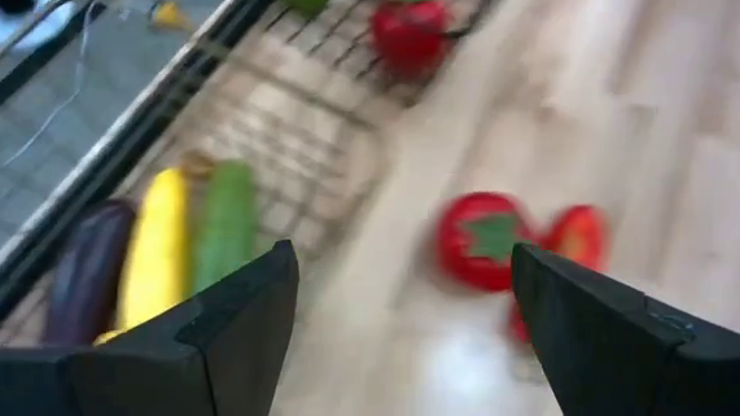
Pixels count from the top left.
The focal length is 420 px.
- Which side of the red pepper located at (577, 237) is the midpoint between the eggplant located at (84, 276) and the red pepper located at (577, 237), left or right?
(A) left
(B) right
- (A) left
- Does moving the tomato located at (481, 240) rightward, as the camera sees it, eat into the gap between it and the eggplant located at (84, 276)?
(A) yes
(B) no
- (B) no
